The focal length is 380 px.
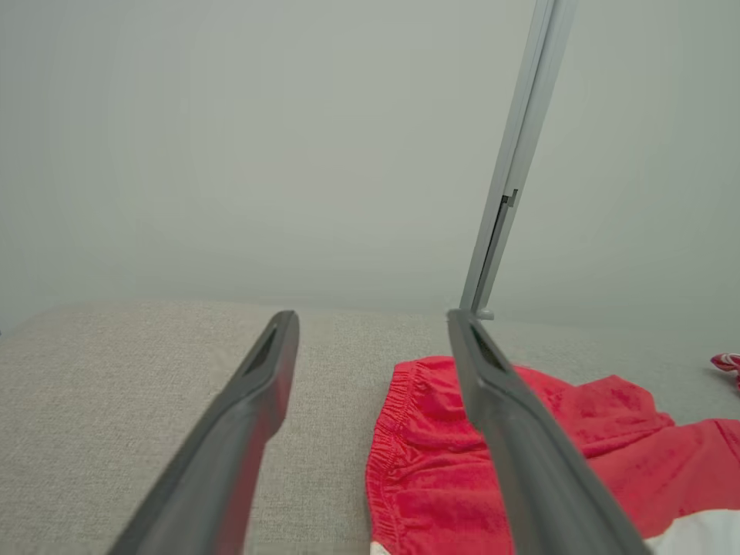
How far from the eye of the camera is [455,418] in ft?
0.88

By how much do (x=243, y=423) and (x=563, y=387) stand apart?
0.34m

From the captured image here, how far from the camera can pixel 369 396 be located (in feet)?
1.08

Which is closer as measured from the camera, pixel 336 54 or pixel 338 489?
pixel 338 489

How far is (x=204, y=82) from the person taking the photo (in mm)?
610

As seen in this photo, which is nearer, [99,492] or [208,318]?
[99,492]

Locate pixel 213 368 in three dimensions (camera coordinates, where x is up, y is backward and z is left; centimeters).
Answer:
(-8.4, -34.5, 14.3)

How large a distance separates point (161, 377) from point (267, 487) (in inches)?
6.11

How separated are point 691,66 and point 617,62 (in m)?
0.15

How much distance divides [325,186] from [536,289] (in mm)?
502

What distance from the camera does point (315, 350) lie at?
39.0cm

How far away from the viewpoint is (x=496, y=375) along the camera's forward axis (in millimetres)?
78

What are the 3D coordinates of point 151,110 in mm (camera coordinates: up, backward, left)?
(267, -616, 349)

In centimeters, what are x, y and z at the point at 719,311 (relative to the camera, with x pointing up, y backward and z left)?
(-8.0, -86.1, -84.8)

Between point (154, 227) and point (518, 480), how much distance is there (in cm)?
76.1

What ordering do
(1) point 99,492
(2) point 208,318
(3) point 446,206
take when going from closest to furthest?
(1) point 99,492
(2) point 208,318
(3) point 446,206

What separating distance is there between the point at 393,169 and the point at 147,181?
1.395 feet

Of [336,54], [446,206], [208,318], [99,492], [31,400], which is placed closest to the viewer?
[99,492]

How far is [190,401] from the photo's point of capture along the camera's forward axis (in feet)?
0.99

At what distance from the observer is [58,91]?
591mm

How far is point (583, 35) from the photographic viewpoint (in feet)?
2.09

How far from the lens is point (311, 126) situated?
2.137 ft

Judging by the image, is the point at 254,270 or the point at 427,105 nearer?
the point at 427,105
